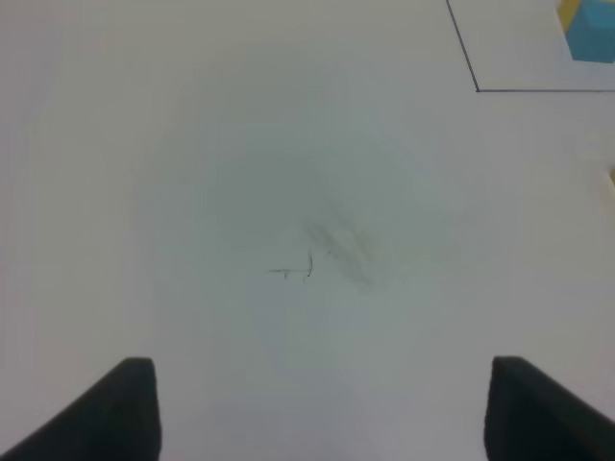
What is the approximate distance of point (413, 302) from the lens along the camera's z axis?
391 mm

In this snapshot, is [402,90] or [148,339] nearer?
[148,339]

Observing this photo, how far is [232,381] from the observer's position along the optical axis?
0.35 m

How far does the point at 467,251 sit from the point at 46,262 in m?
0.29

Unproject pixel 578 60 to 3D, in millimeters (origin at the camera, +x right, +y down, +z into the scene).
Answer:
(255, -156, 553)

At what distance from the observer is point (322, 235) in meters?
0.42

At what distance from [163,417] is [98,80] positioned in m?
0.29

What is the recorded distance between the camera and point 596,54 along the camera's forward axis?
1.811 ft

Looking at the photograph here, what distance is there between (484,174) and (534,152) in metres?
0.05

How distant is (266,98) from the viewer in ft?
1.61

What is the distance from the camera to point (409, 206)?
436 millimetres

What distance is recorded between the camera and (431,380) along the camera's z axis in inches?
14.22

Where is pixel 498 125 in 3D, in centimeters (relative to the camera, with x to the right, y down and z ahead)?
(16.0, -8.5, 49.1)

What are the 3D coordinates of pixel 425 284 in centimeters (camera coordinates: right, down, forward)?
(8.1, 3.9, 39.9)

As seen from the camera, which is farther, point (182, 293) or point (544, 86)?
point (544, 86)

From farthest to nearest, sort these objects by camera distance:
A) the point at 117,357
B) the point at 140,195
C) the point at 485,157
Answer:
the point at 485,157
the point at 140,195
the point at 117,357

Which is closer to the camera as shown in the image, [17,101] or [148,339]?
[148,339]

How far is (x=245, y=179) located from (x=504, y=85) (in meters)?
0.25

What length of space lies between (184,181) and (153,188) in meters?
0.02

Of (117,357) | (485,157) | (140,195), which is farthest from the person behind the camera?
(485,157)

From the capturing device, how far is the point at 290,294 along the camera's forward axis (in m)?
0.39

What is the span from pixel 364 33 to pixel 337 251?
245 millimetres

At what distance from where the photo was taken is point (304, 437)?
1.107ft
